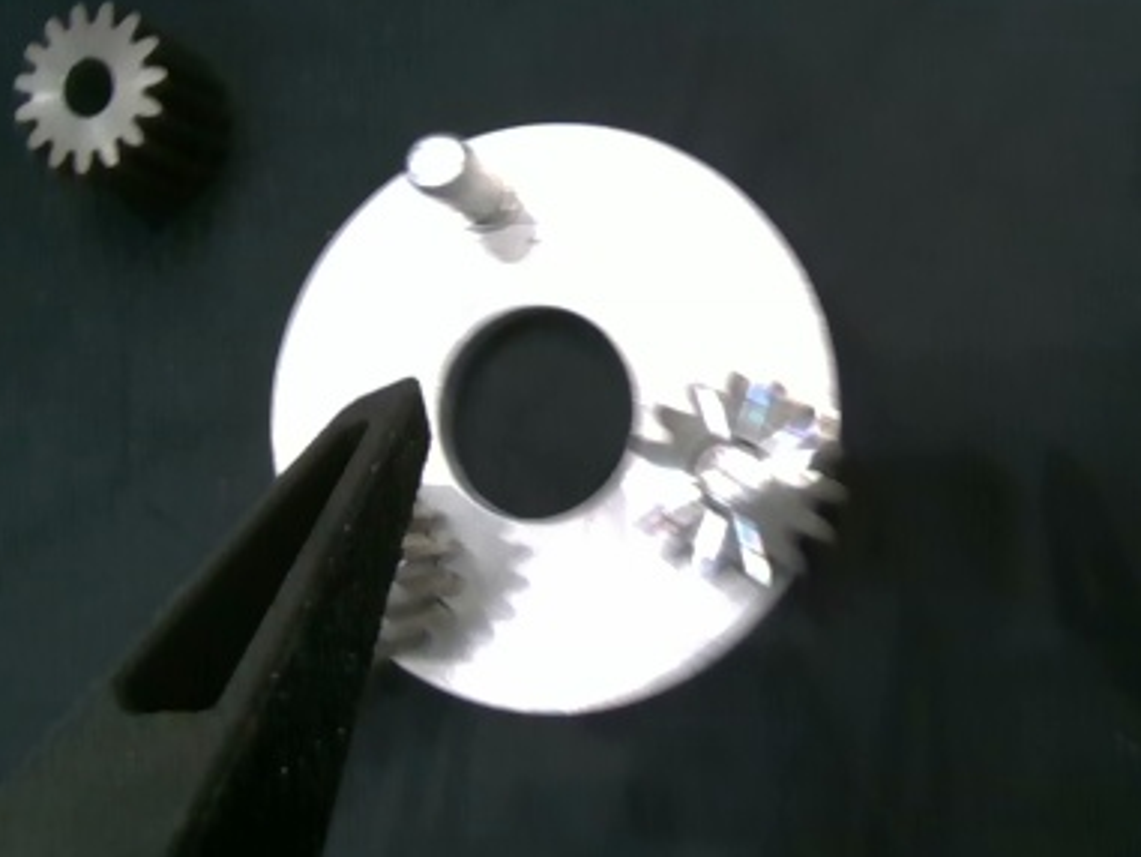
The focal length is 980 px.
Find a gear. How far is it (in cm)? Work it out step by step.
Position in the image: (124, 115)
Endpoints: (92, 179), (153, 33)
Size in pixels = √((153 - 92)² + (179 - 33)²) = 158 px
Actual size ≈ 4.0 cm
Depth = focal length × actual size / size in pixels = 980 × 4.0 / 158 = 24.8 cm
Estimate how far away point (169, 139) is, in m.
0.244
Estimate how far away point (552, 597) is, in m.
0.225
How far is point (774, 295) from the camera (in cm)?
21.8
